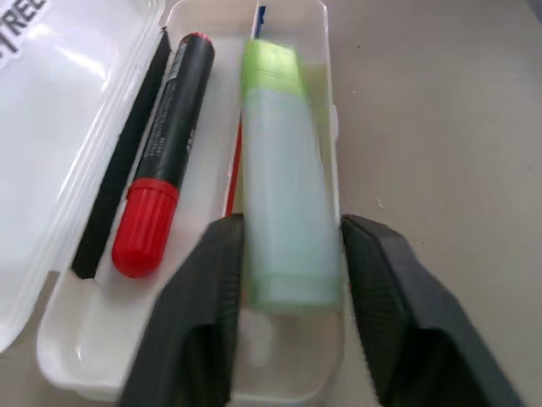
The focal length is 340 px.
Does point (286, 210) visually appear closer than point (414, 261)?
No

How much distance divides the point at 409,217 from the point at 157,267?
10.0 centimetres

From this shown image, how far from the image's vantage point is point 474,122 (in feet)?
0.526

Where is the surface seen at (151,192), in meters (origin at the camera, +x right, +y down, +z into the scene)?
(-0.046, -0.005, 0.127)

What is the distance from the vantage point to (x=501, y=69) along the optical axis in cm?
17.8

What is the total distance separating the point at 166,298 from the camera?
2.88 inches

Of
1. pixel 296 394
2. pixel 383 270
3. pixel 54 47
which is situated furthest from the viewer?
pixel 54 47

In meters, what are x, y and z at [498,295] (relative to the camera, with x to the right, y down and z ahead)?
(0.081, 0.032, 0.118)

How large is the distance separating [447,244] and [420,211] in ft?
0.054

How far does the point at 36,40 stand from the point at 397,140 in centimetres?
15.1

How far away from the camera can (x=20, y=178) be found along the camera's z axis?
10.4cm

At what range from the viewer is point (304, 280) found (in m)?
0.090

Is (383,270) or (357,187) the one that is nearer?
(383,270)

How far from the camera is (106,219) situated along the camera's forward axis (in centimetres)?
12.7

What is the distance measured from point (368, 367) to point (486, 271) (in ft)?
0.240

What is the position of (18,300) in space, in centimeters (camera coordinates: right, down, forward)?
(-7.5, 2.8, 9.7)

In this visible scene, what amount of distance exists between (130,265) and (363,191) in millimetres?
94

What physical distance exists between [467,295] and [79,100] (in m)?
0.162

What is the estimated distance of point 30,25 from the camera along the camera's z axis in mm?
119

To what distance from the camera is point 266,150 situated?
11.9cm

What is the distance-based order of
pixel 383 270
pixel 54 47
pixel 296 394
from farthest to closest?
pixel 54 47 → pixel 296 394 → pixel 383 270

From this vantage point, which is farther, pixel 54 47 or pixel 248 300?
pixel 54 47

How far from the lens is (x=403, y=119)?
6.37 inches
